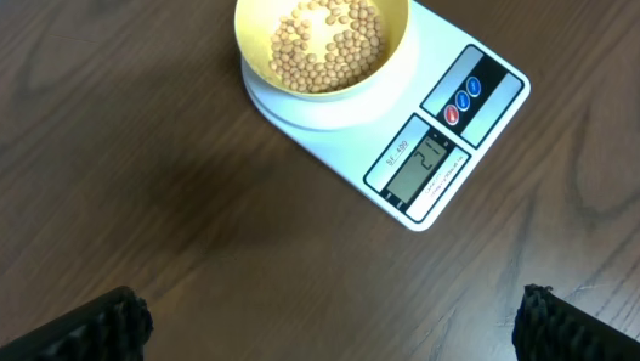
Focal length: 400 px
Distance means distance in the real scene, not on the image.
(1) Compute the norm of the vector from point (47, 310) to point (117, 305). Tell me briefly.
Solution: Point (47, 310) and point (117, 305) sit about 13in from each other.
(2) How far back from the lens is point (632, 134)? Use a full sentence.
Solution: The distance from the camera to point (632, 134) comes out to 12in.
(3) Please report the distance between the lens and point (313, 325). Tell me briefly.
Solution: The distance between the lens and point (313, 325) is 12in.
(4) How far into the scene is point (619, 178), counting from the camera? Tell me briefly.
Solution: The camera depth at point (619, 178) is 11in.
